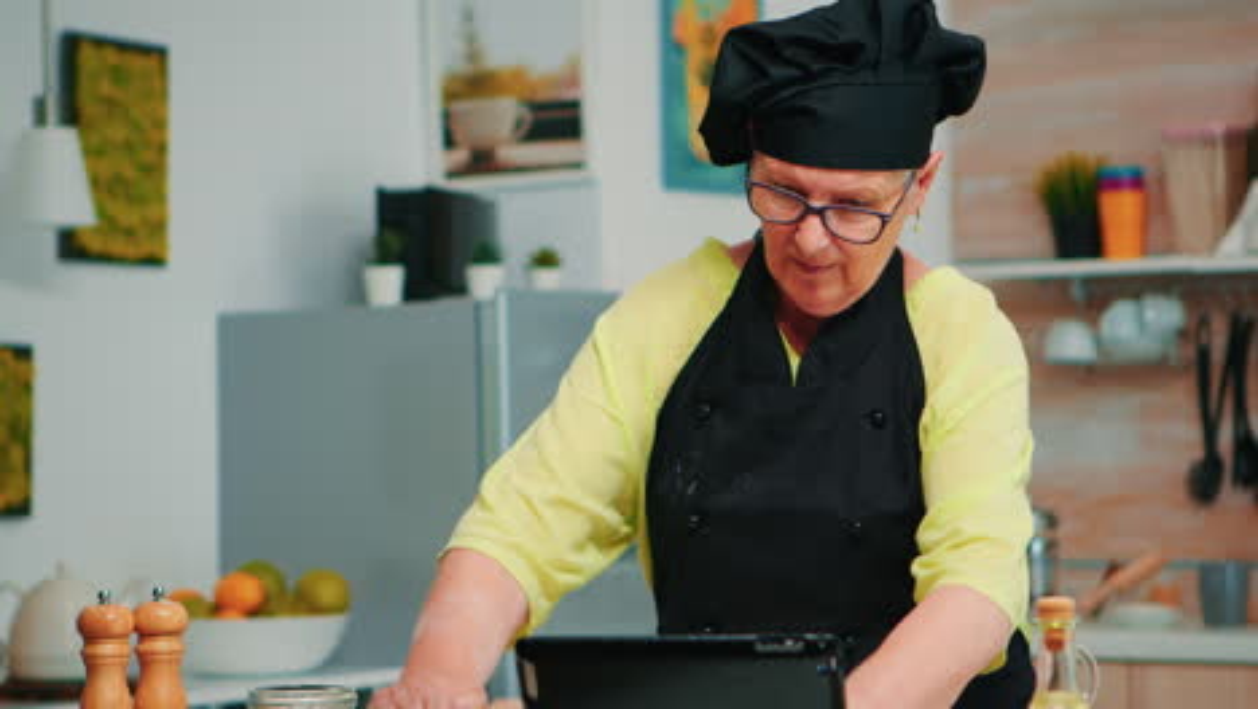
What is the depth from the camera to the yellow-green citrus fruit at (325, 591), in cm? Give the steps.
Edge pixels: (293, 591), (350, 591)
Real span across the line of sight ≈ 10.0 cm
Span in pixels = 350 − 293 = 57 px
Focal length ≈ 2150 px
Depth = focal length × real span / span in pixels = 2150 × 10.0 / 57 = 377.2 cm
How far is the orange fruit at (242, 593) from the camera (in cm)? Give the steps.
Edge pixels: (213, 593), (266, 593)
Real span across the line of sight ≈ 9.0 cm
Span in pixels = 266 − 213 = 53 px
Depth = focal length × real span / span in pixels = 2150 × 9.0 / 53 = 365.1 cm
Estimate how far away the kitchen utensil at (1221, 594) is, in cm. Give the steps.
Edge pixels: (1225, 560), (1225, 627)
Real span across the line of sight ≈ 14.3 cm
Span in pixels = 627 − 560 = 67 px
Depth = focal length × real span / span in pixels = 2150 × 14.3 / 67 = 458.9 cm
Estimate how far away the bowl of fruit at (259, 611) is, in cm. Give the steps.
Edge pixels: (169, 597), (350, 589)
Real span across the line of sight ≈ 30.8 cm
Span in pixels = √((350 − 169)² + (597 − 589)²) = 181 px
Depth = focal length × real span / span in pixels = 2150 × 30.8 / 181 = 365.9 cm
